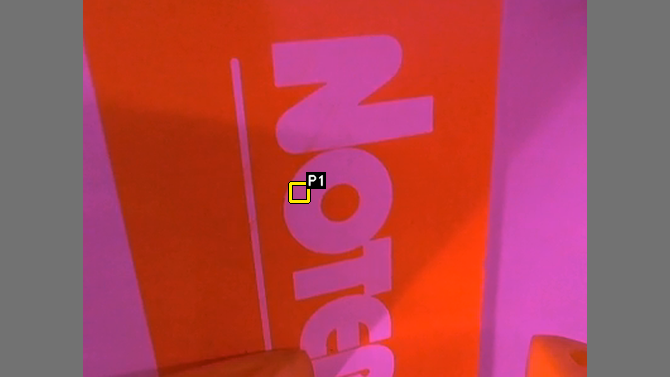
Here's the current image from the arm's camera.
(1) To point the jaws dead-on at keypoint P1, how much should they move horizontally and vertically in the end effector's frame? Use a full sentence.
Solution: Lining up the fingers on keypoint P1 means moving them 0.7 inches left and 1.4 inches up.
